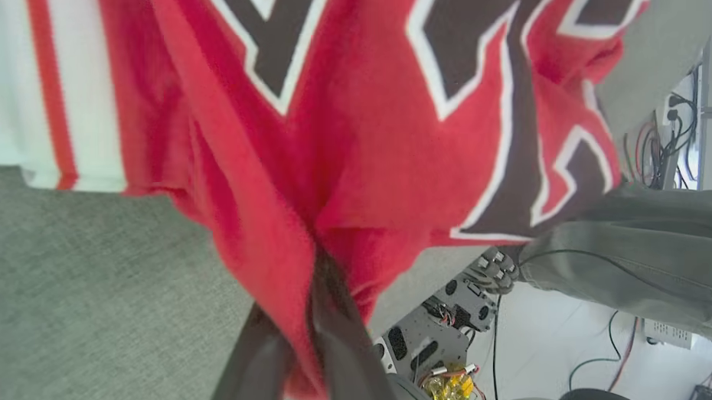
Kindly provide the distance between pixel (2, 379) and pixel (35, 357). Measure in centimeters.
1.1 cm
Kindly provide the distance between pixel (26, 186) and pixel (191, 283).
Options: 2.4 cm | 3.7 cm | 5.9 cm | 1.5 cm
5.9 cm
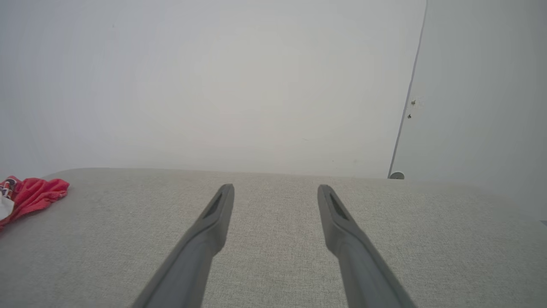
Kindly provide the distance between pixel (57, 214) and pixel (288, 182).
Options: 40.2 cm | 169.1 cm | 346.7 cm | 82.4 cm
40.2 cm
Kindly provide the distance between pixel (509, 71) and pixel (202, 44).
Options: 12.2 cm | 42.0 cm | 22.6 cm | 78.1 cm
78.1 cm
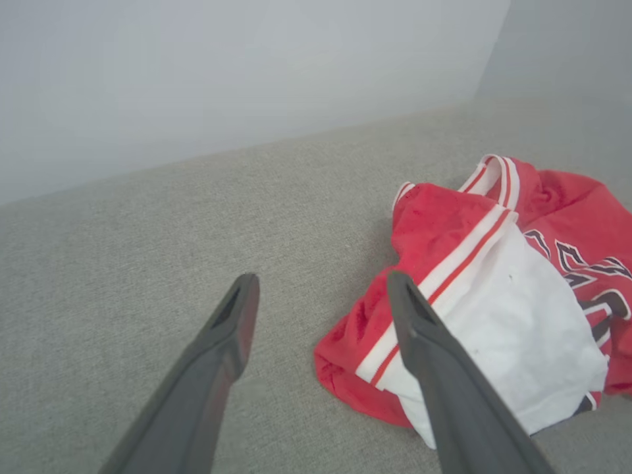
Kindly provide the distance between pixel (489, 131) and pixel (78, 344).
Options: 27.6 cm | 87.0 cm | 49.0 cm
49.0 cm
Kindly provide the distance between pixel (486, 308) and pixel (301, 203).
Options: 34.0 cm | 19.4 cm
19.4 cm
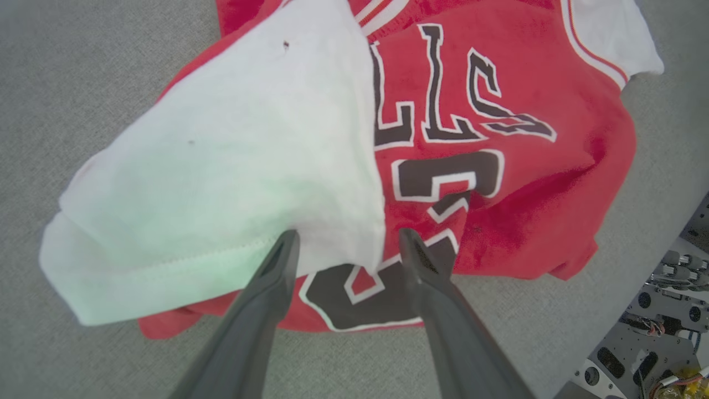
Kindly provide the distance between the black number near (441, 179) and pixel (82, 377).
Options: 32.1 cm | 14.9 cm | 21.8 cm
21.8 cm
Kindly provide the distance between pixel (480, 364) and pixel (426, 100).
Options: 10.7 cm | 6.8 cm | 2.8 cm | 4.4 cm
10.7 cm
